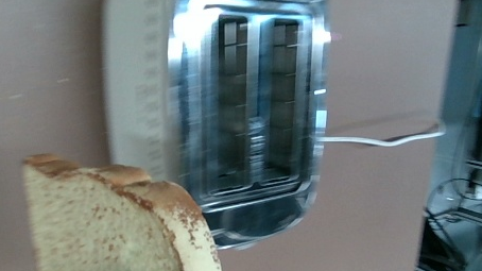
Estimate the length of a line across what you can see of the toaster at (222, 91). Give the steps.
Actual span ~ 22.0 cm
Edges: (105, 91), (325, 91)
Apparent span = 325 - 105 = 220 px
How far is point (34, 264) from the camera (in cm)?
44.9
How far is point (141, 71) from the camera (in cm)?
33.4
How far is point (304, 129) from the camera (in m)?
0.377
